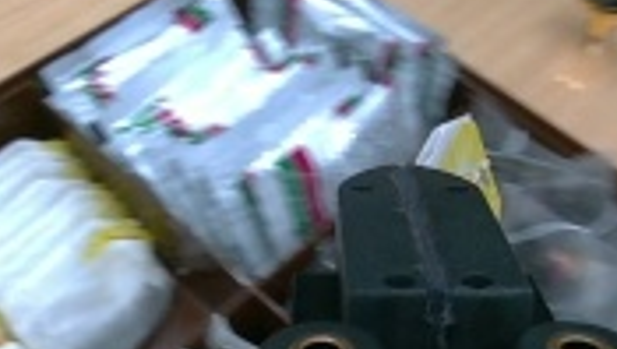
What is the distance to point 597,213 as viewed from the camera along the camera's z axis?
26.7 cm

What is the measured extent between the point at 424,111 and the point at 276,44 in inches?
2.67

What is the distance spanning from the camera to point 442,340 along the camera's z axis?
0.285 feet

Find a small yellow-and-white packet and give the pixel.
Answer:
[467,156]

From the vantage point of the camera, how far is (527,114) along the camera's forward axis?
0.964ft

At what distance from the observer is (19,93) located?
0.308 m

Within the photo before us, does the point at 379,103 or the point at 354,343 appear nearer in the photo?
the point at 354,343

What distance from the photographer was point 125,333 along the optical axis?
0.276 m

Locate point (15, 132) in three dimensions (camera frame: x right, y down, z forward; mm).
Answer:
(-116, -16, 314)

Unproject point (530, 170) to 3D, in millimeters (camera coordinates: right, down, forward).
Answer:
(81, -1, 277)

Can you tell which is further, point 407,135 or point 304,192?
point 407,135

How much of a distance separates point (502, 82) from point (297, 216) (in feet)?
0.544

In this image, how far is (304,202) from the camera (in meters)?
0.278

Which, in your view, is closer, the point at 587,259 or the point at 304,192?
the point at 587,259

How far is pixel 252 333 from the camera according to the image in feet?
0.841

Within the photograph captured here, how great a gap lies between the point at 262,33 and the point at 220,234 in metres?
0.091

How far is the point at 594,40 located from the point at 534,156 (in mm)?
164

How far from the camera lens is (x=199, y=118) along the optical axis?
29.7 cm
